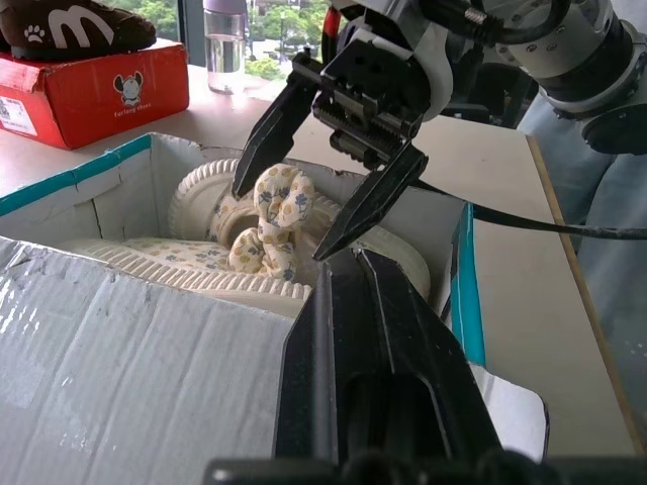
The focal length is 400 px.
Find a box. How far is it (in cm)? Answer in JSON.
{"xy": [66, 105], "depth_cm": 40.8}
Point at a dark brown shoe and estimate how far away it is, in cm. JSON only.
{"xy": [41, 29], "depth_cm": 38.9}
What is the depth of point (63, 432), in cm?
12.9
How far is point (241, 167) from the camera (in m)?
0.222
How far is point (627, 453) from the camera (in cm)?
20.9
